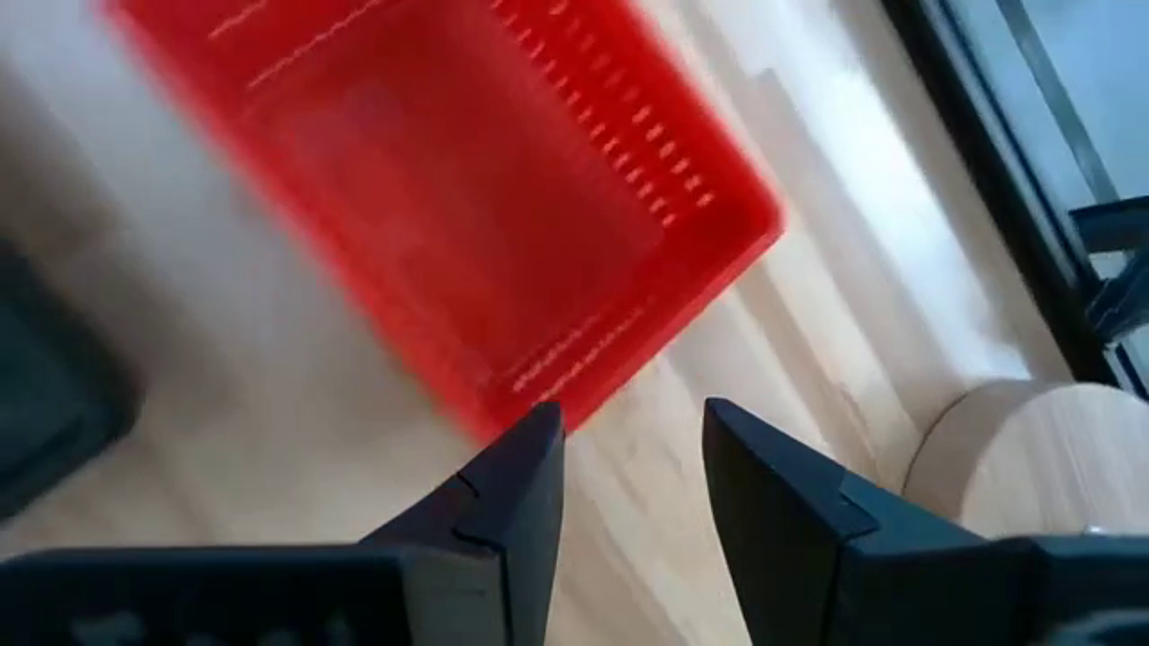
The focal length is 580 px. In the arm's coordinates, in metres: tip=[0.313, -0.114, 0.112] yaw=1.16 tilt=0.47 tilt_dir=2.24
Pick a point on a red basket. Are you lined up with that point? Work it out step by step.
Red basket: at (480, 140)
Spot straight below the gripper: (578, 402)
Error right in the image ≈ -0.023 m
Error up in the image ≈ 0.095 m
Image right, in the arm's axes = (cos(yaw), sin(yaw)) = (cos(1.16), sin(1.16)) = (0.399, 0.917)
Image up, in the arm's axes = (-sin(yaw), cos(yaw)) = (-0.917, 0.399)
Move = error right × image right + error up × image up = -0.023 × (0.399, 0.917) + 0.095 × (-0.917, 0.399) = (-0.096, 0.017) m
Goal = tip + move = (0.313, -0.114) + (-0.096, 0.017) = (0.217, -0.097) m
Distance to move = √((-0.096)² + 0.017²) = 0.097 m
Lined up (within 0.02 m)? 0.097 ≥ 0.02, so no
